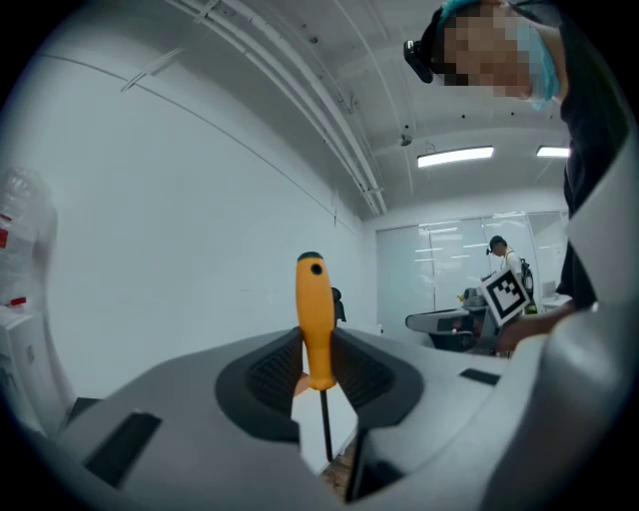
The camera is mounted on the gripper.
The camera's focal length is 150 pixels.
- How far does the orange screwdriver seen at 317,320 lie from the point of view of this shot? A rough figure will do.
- 11 centimetres
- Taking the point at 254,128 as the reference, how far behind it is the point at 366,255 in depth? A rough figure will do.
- 205 centimetres
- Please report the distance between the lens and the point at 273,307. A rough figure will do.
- 111 centimetres
